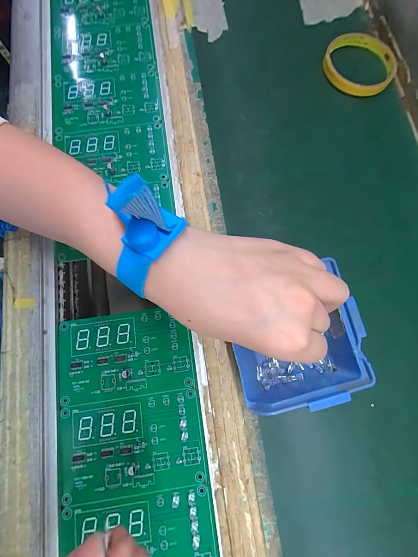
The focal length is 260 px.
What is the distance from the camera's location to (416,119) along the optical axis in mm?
284

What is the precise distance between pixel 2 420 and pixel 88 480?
9.0 centimetres

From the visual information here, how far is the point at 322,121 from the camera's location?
291 millimetres

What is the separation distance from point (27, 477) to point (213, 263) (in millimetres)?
239

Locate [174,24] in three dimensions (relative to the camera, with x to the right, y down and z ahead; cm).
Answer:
(-4.4, -32.3, 32.7)

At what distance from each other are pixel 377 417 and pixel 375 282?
12.0 centimetres

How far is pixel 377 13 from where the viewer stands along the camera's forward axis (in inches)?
12.29

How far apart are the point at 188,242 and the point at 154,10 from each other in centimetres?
43.3

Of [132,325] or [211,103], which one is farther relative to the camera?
[211,103]

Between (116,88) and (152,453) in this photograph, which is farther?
(116,88)

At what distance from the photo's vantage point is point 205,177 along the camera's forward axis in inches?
10.67

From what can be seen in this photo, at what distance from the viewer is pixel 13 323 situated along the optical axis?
24.0 centimetres

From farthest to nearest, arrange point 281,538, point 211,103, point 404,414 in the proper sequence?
point 211,103
point 404,414
point 281,538

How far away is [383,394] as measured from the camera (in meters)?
0.23

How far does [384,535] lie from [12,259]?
404mm

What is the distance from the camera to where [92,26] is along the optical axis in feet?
1.16

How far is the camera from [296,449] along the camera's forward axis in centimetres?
21.8

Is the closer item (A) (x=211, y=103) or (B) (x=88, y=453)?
(B) (x=88, y=453)

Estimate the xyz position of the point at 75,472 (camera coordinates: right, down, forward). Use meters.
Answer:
(-0.114, 0.167, 0.221)

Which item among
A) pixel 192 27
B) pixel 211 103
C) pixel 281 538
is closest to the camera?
pixel 281 538

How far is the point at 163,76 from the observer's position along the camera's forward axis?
0.31 meters

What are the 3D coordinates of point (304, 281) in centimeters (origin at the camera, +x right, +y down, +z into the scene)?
(5.4, 0.2, 14.4)

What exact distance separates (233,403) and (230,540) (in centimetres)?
10.0
